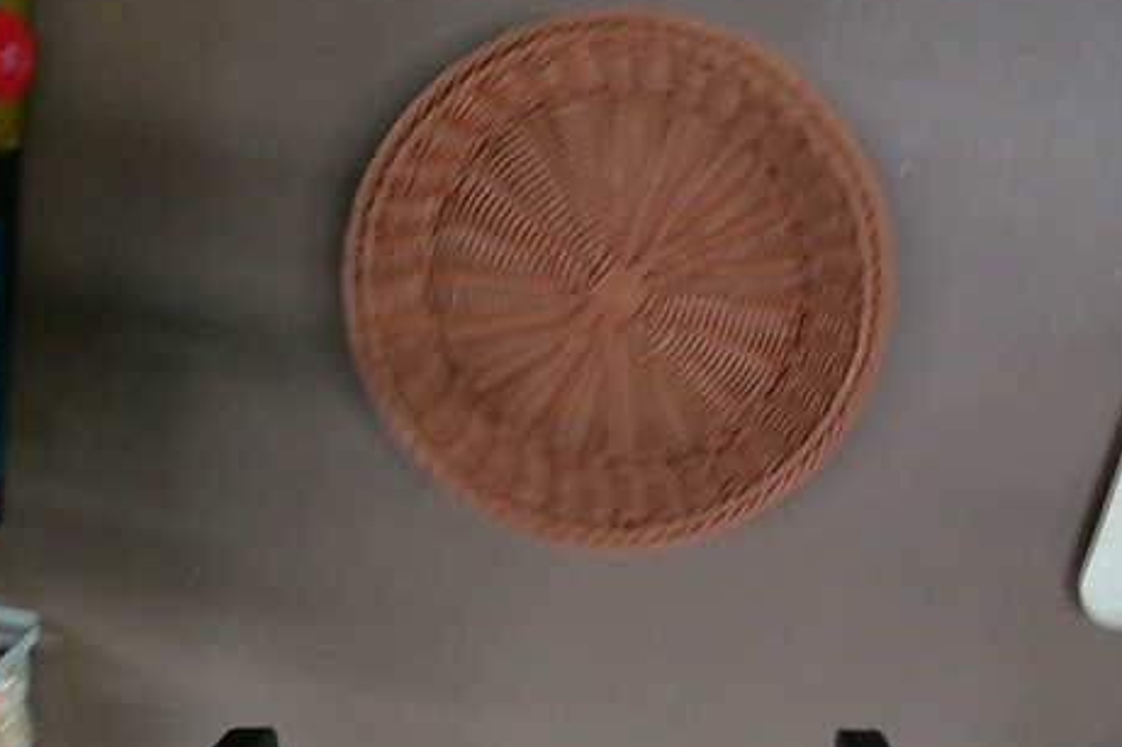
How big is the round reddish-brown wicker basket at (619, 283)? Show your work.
True size ≈ 29.1 cm
Opposite edges: (344, 279), (889, 279)
Size in the image = 889 − 344 = 545 px
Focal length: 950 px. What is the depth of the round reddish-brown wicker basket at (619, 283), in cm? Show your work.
Depth = focal length × true size / size in the image = 950 × 29.1 / 545 = 50.7 cm
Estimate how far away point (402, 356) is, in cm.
53.3
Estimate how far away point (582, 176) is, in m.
0.527
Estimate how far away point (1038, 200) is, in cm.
54.8
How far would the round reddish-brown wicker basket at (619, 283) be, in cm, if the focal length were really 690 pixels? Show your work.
Depth = focal length × true size / size in the image = 690 × 29.1 / 545 = 36.8 cm
